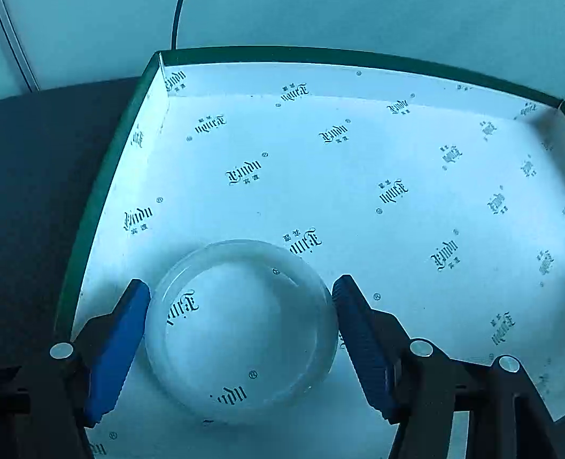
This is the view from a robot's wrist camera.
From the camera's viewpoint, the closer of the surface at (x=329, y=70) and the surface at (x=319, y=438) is the surface at (x=319, y=438).
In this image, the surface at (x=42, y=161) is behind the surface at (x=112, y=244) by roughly 37 mm.
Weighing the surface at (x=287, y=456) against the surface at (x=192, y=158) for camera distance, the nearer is the surface at (x=287, y=456).
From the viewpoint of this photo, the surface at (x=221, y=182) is 160 mm away.
